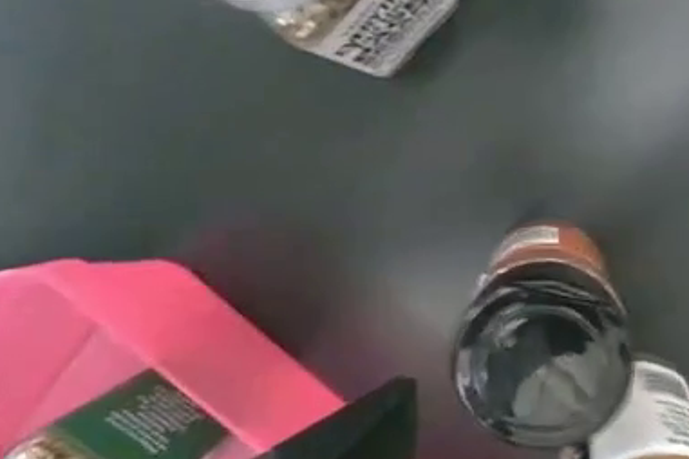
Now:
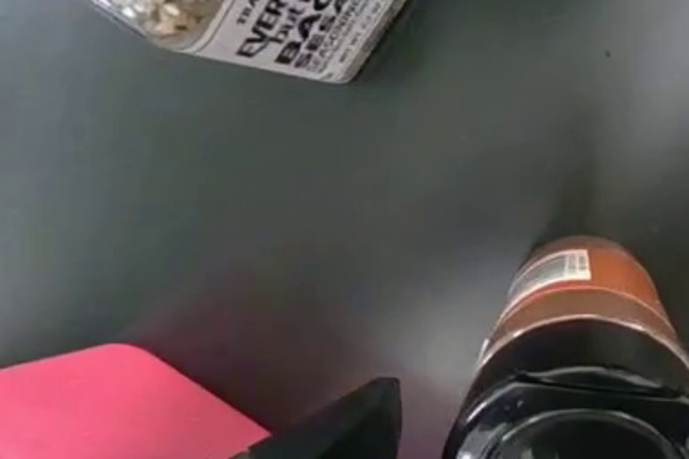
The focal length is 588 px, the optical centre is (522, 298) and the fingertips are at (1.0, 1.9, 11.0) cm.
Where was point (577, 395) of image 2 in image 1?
[545, 298]
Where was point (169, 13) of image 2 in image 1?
[308, 26]
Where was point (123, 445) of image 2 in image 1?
[178, 333]
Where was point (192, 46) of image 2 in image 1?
[313, 46]
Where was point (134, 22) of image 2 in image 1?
[279, 28]
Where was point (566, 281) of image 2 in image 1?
[540, 245]
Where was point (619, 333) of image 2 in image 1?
[575, 271]
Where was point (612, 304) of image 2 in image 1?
[573, 258]
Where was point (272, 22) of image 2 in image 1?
[361, 35]
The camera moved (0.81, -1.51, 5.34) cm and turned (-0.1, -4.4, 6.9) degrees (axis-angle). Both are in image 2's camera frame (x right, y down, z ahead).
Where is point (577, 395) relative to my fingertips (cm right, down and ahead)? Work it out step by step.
Match in image 1: (545, 298)
Lens distortion: small
Corrected for the turn = (545, 298) rotated by (0.1, 4.4, -6.9) degrees = (590, 291)
Shift in y = 291 - 395 = -104 px
Pixels from centre = 291 - 298 = -7 px
Depth = (focal length · move down - pixels from centre · move ahead) / shift = (588 · (-1.51) - (-7) · 5.34) / (-104) = (-887.88 - (-37.38)) / (-104) = -850.5 / (-104) = 8.2 cm
Right of the camera = (x - centre x) · depth / focal length = (577 - 522) · 8.2 / 588 = 0.8 cm
Down from the camera = (y - centre y) · depth / focal length = (395 - 298) · 8.2 / 588 = 1.4 cm
From the fingertips = (right, down, depth) - fingertips = (0.8, 1.4, 8.2) - (1.0, 1.9, 11.0) = (-0.2, -0.5, -2.8) cm
Would closing now pinch that exact spot? maybe
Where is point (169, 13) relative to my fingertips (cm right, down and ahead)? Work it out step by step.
Match in image 1: (308, 26)
Lens distortion: small
Corrected for the turn = (308, 26) rotated by (0.1, 4.4, -6.9) degrees = (328, 56)
Shift in x = 328 - 169 = 159 px
Pixels from centre = 328 - 522 = -194 px
Depth = (focal length · move right - pixels from centre · move ahead) / shift = (588 · 0.81 - (-194) · 5.34) / 159 = (476.28 - (-1035.96)) / 159 = 1512.24 / 159 = 9.5 cm
Right of the camera = (x - centre x) · depth / focal length = (169 - 522) · 9.5 / 588 = -5.7 cm
Down from the camera = (y - centre y) · depth / focal length = (13 - 298) · 9.5 / 588 = -4.6 cm
From the fingertips = (right, down, depth) - fingertips = (-5.7, -4.6, 9.5) - (1.0, 1.9, 11.0) = (-6.7, -6.5, -1.5) cm
Would closing now pinch that exact spot? no
